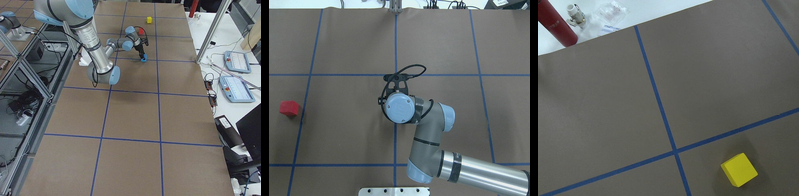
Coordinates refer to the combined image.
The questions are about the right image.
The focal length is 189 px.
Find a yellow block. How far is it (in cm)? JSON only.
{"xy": [739, 169], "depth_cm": 39.0}
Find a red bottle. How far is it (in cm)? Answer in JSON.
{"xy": [555, 25], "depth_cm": 61.4}
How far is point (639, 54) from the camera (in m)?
0.558
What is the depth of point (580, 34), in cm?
71.3
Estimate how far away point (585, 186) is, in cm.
45.1
